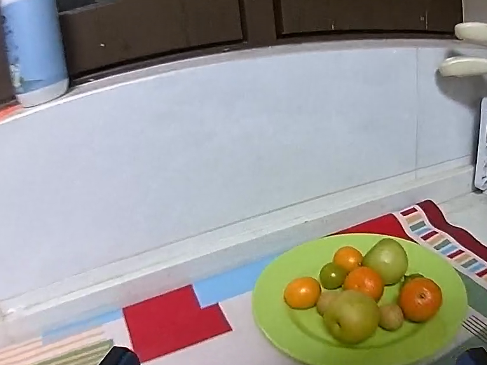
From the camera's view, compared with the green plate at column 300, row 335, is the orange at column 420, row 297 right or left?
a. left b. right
b
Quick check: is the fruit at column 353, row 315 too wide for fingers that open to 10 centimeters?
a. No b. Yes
a
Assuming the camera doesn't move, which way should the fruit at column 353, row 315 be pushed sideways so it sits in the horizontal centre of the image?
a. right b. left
b
